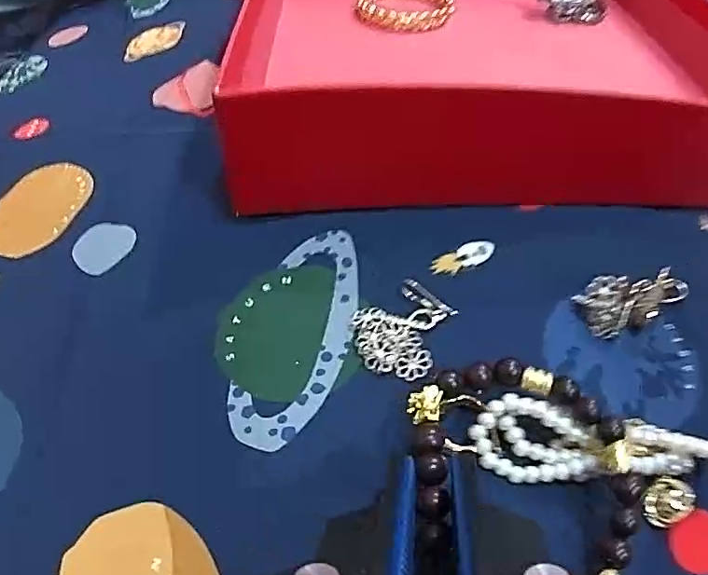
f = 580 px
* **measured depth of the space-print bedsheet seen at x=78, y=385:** 6.2 in
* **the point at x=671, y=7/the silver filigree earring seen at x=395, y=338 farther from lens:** the point at x=671, y=7
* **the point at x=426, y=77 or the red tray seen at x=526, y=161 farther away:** the point at x=426, y=77
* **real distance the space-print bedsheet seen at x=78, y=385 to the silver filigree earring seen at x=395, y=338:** 3.8 in
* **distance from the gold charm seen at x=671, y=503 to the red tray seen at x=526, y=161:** 4.6 in
